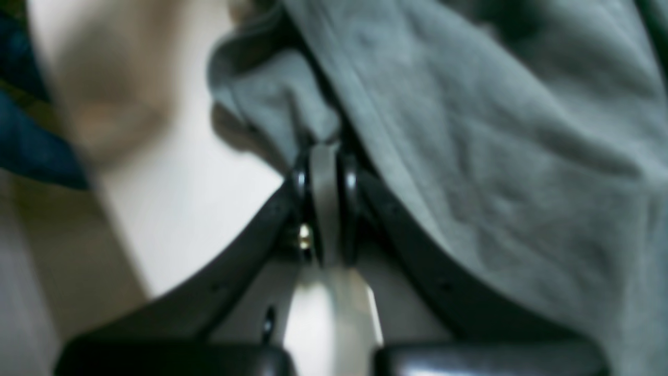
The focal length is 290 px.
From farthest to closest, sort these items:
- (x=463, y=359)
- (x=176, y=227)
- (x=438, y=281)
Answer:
(x=176, y=227) > (x=438, y=281) > (x=463, y=359)

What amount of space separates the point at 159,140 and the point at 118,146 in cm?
2.6

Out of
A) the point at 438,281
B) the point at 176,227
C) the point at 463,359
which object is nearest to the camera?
the point at 463,359

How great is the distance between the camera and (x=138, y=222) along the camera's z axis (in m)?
0.153

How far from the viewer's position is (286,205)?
0.282 ft

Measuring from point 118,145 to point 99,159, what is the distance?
0.044 ft

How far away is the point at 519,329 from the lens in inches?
1.85

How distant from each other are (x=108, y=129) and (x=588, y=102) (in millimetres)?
265

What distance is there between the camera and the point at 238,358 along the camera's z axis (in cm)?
3.7

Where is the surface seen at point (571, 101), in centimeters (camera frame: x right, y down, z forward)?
(12.0, -4.4, 14.4)

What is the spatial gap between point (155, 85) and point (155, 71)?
1.0 centimetres

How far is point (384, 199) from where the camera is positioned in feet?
0.286

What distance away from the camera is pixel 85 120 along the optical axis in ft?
0.566

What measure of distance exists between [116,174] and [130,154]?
0.044 feet

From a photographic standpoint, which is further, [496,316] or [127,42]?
[127,42]

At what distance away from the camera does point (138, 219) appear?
0.153 meters

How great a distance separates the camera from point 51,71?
0.184m

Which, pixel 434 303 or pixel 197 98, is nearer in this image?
pixel 434 303

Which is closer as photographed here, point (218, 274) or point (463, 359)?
point (463, 359)

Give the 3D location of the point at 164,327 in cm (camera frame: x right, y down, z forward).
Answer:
(-2.8, 2.3, 4.7)

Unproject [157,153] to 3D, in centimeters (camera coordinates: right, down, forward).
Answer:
(-10.2, -2.0, 16.3)

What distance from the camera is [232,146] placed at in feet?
0.520

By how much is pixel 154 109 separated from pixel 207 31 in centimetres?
5.8
